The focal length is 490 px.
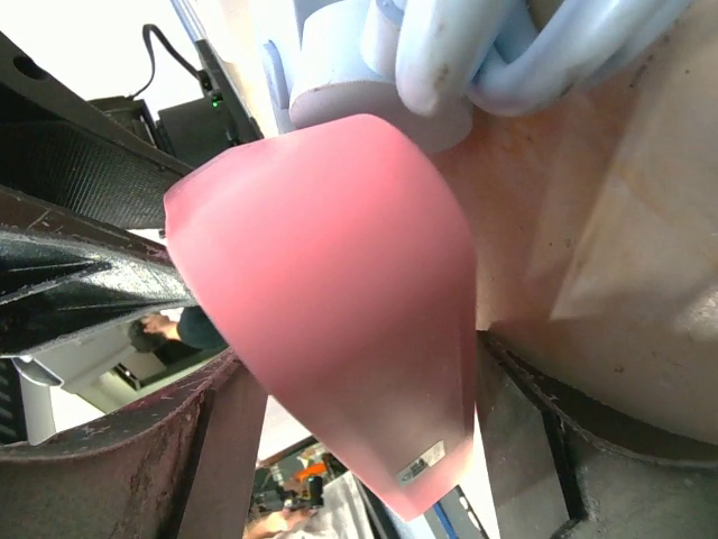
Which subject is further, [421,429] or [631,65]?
[421,429]

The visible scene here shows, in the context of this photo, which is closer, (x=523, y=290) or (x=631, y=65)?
(x=631, y=65)

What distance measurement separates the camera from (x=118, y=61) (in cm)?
68.2

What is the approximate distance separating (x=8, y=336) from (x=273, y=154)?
0.139 metres

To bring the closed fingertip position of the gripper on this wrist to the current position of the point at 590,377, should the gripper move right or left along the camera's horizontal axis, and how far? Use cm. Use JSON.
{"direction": "right", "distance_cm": 4.5}

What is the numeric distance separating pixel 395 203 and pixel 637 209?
0.122ft

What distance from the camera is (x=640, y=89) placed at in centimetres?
6.4

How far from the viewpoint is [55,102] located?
0.517ft

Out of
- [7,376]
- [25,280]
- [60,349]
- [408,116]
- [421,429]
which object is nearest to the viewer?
[408,116]

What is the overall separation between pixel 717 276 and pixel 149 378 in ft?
24.598

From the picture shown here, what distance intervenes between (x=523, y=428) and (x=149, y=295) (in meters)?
0.122

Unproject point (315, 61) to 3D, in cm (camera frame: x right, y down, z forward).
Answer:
(-0.8, -3.7, 8.6)

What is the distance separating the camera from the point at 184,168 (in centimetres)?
17.3

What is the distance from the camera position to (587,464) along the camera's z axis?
0.219 feet

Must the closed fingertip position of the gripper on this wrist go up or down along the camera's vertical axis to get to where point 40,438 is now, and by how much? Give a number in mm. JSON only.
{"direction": "down", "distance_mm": 1346}

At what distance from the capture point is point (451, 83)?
0.197 feet

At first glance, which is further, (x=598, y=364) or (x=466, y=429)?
(x=466, y=429)

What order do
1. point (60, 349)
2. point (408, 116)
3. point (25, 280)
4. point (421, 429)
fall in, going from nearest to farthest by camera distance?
point (408, 116)
point (421, 429)
point (25, 280)
point (60, 349)

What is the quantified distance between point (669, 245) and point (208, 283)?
6.8cm

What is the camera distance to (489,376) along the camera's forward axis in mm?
124

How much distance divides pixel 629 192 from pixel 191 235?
0.219 feet

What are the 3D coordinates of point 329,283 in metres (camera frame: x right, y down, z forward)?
(-0.004, 0.002, 0.072)

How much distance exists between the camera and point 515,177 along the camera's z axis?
98 mm

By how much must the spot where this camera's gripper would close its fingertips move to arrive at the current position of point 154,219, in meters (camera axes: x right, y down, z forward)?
(-0.082, -0.040, 0.038)

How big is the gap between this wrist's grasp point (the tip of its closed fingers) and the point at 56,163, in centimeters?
12.3

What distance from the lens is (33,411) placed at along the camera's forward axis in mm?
4062

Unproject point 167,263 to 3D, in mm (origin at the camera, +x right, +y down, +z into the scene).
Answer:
(-58, -2, 150)
